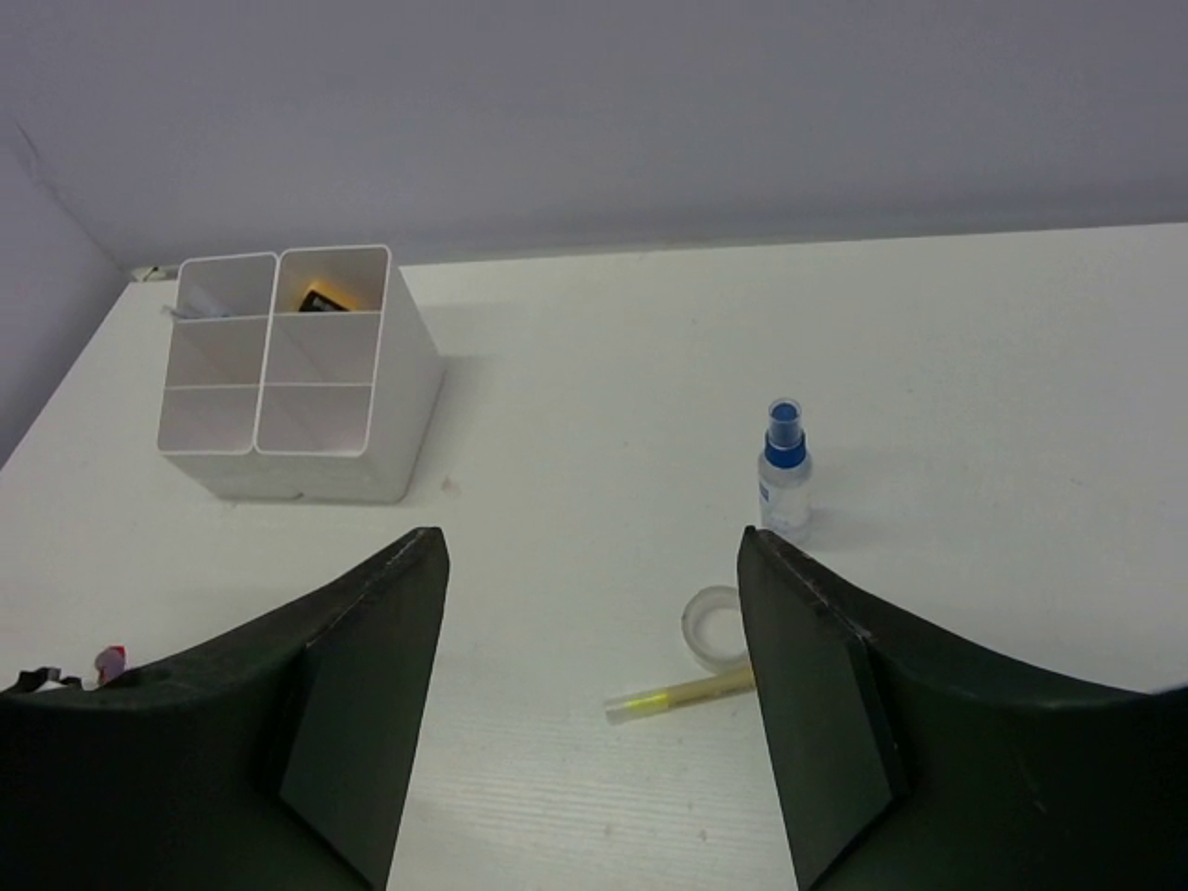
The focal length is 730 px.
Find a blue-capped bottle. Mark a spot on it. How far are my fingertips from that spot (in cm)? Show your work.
Where the fingertips would meet: at (587, 545), depth ~ 14.9 cm
Blue-capped bottle: at (786, 464), depth ~ 41.4 cm
Ahead = object depth - fingertip depth = 41.4 - 14.9 = 26.5 cm
Right of the fingertips ~ 11.2 cm
Down from the fingertips ~ -0.8 cm
Distance = sqrt(ahead**2 + right**2 + down**2) = sqrt(26.5**2 + 11.2**2 + (-0.8)**2) = 28.8 cm
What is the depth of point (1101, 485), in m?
0.462
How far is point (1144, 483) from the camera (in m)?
0.456
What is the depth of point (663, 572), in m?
0.494
